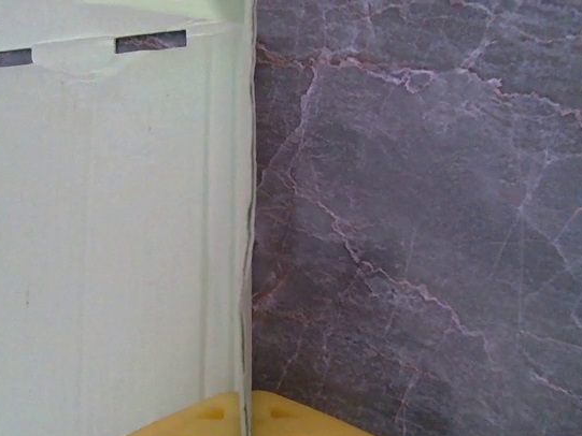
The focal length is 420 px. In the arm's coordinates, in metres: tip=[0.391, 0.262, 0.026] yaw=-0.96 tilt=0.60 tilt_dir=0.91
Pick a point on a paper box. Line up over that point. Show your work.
Paper box: at (77, 182)
Going straight down, the gripper lands at: (253, 408)
Error right in the image ≈ -0.045 m
Error up in the image ≈ 0.056 m
Image right, in the arm's axes = (cos(yaw), sin(yaw)) = (cos(-0.96), sin(-0.96)) = (0.574, -0.819)
Image up, in the arm's axes = (-sin(yaw), cos(yaw)) = (0.819, 0.574)
Move = error right × image right + error up × image up = -0.045 × (0.574, -0.819) + 0.056 × (0.819, 0.574) = (0.020, 0.069) m
Target = tip + move = (0.391, 0.262) + (0.020, 0.069) = (0.411, 0.331) m
Distance to move = √(0.020² + 0.069²) = 0.072 m
Lined up before moving (within 0.02 m)? 0.072 ≥ 0.02, so no
